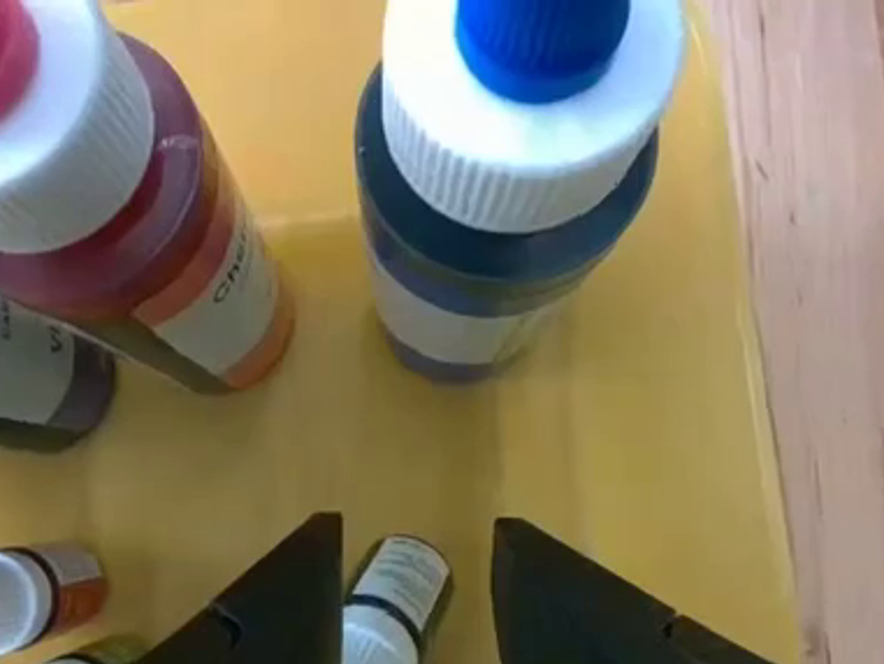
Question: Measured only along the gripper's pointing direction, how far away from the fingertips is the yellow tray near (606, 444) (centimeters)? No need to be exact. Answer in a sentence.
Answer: Counting only the direction the gripper points, the yellow tray near (606, 444) is ahead of the jaw tips by 5 centimeters.

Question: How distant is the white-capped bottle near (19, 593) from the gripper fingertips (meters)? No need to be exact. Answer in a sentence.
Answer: Distance from the claw tips to the white-capped bottle near (19, 593) is estimated at 0.07 meters.

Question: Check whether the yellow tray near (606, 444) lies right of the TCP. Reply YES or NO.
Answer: YES

